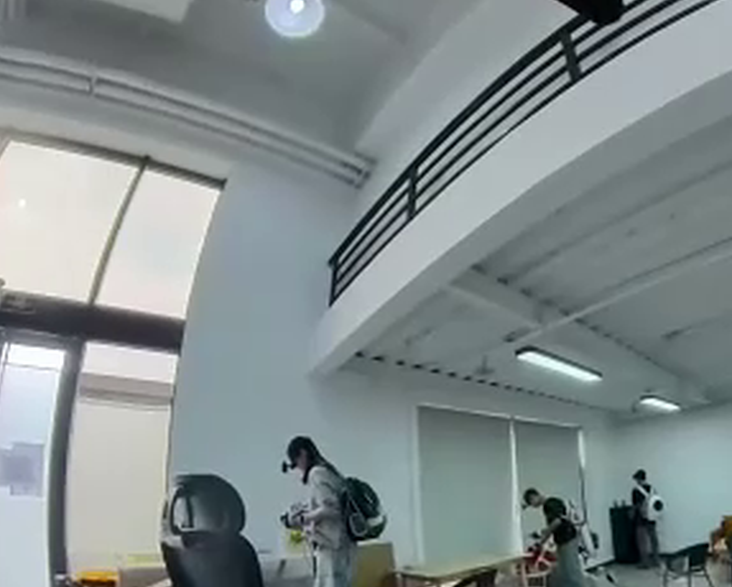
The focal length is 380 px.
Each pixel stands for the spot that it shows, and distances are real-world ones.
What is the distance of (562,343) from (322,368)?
2143 mm

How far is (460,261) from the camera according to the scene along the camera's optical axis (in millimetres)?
2137

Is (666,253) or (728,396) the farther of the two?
(728,396)

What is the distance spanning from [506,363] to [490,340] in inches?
23.67

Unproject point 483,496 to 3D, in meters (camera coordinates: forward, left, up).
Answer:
(3.980, -1.251, -2.350)

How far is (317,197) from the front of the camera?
15.354 feet

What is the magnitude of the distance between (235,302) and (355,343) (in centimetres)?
132.2

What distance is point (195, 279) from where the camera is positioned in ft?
12.309

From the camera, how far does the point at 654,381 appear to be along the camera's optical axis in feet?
11.665

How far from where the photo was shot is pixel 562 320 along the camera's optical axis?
2658 mm

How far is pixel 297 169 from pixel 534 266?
311.9 cm

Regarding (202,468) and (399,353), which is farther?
(399,353)

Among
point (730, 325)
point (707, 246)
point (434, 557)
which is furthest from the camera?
point (434, 557)

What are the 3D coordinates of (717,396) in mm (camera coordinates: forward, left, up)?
(3507, -4496, -1058)

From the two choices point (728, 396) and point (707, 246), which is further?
point (728, 396)

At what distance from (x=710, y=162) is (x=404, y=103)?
114.38 inches

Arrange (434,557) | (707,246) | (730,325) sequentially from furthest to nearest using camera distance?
(434,557), (730,325), (707,246)

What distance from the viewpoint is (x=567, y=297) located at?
2.708 m

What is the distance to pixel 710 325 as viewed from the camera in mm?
2605

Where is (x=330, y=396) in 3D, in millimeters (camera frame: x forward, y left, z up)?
(3770, 367, -949)

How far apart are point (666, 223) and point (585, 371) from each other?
1.773 meters

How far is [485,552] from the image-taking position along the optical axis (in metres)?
3.620

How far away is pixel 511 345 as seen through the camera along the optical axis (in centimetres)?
333.1
